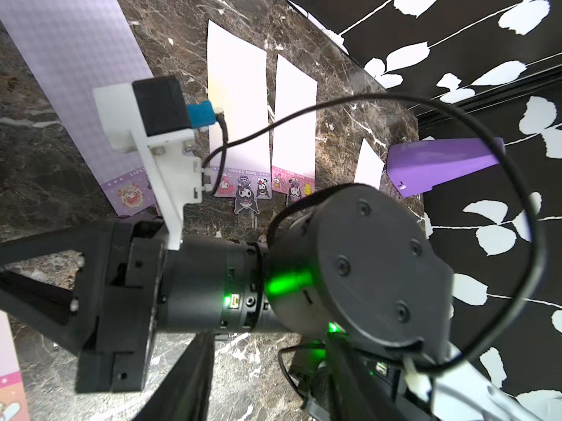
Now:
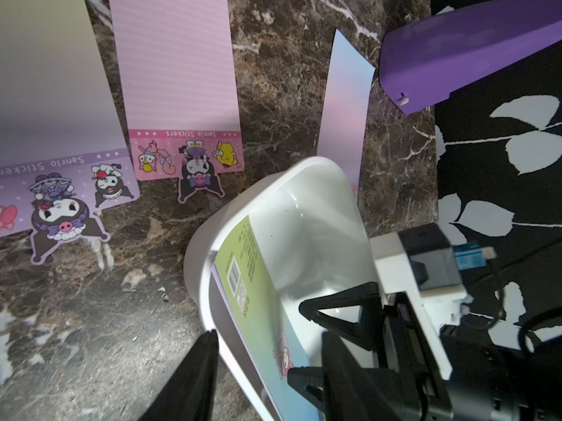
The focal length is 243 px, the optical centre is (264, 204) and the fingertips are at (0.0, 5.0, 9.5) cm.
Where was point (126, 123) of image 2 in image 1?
[271, 162]
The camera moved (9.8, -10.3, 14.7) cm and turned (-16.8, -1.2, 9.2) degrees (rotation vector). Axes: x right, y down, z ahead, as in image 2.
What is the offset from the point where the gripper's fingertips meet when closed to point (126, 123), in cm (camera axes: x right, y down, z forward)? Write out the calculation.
In image 1: (271, 162)
Lens distortion: small
Without the rotation = (271, 162) rotated by (16.8, 1.2, -9.2) degrees = (263, 81)
Parallax in x = 263 - 126 = 137 px
Pixels from centre = 263 - 264 = -1 px
Depth = (focal length * move right - pixels from centre * move ahead) / parallax = (243 * 9.8 - (-1) * 14.7) / 137 = (2381.4 - (-14.7)) / 137 = 2396.1 / 137 = 17.5 cm
Right of the camera ≈ -10.0 cm
Down from the camera ≈ -5.4 cm
From the fingertips = (right, down, depth) - fingertips = (-10.0, -5.4, 17.5) - (0.0, 5.0, 9.5) = (-10.0, -10.4, 8.0) cm
Between the fingers? no
